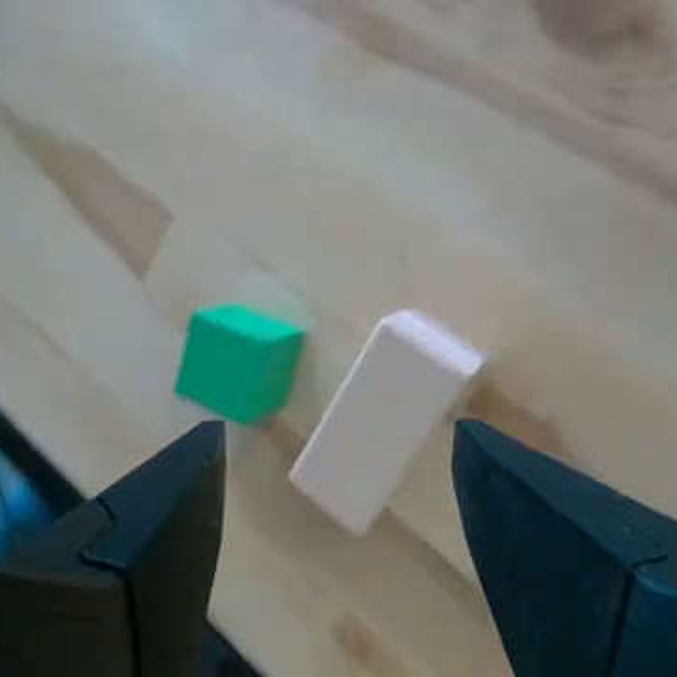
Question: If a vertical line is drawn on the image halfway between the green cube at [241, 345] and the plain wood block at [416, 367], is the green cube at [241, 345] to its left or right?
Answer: left

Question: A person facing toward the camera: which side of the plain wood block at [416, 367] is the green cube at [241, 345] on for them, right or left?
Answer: right

